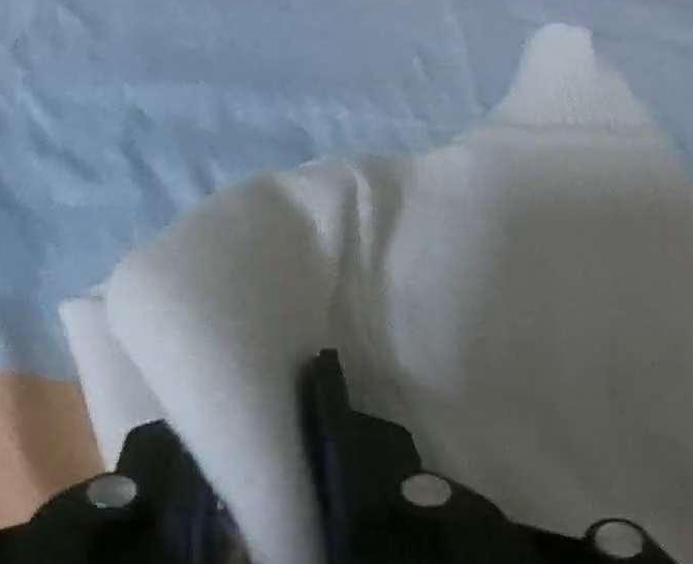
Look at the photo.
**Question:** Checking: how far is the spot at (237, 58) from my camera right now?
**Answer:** 22.0 centimetres

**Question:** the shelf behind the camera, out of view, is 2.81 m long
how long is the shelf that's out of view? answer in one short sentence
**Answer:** the shelf is 2.81 m long.

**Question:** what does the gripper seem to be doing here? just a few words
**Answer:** grasping or folding cloth

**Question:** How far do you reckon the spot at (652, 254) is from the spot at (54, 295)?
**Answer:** 19.2 centimetres

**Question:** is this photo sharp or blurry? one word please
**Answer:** blurry

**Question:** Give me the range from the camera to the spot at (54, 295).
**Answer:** 16.6 centimetres

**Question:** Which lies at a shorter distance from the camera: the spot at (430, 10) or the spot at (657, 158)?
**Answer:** the spot at (657, 158)

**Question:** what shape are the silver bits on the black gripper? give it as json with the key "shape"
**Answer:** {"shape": "round"}

